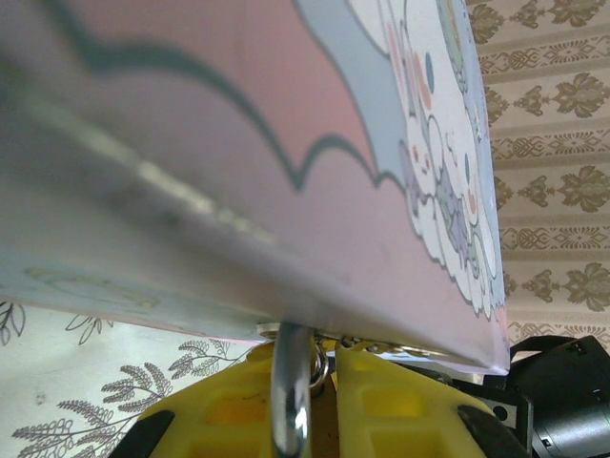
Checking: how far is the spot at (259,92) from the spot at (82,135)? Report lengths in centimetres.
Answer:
1.8 centimetres
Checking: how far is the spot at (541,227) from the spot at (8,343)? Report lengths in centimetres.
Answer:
62.9 centimetres
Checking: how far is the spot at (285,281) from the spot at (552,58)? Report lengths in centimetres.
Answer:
69.8 centimetres
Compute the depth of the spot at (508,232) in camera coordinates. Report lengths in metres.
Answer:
0.566 metres
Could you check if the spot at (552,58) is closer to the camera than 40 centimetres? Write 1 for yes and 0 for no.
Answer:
0
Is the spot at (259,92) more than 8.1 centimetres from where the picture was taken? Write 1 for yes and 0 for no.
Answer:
0
